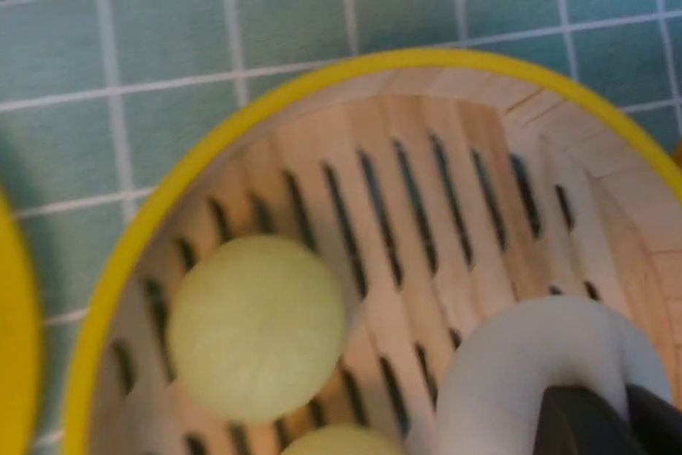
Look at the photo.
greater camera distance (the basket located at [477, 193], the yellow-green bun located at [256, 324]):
basket
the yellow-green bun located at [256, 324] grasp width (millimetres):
56
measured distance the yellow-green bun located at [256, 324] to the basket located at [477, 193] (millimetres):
100
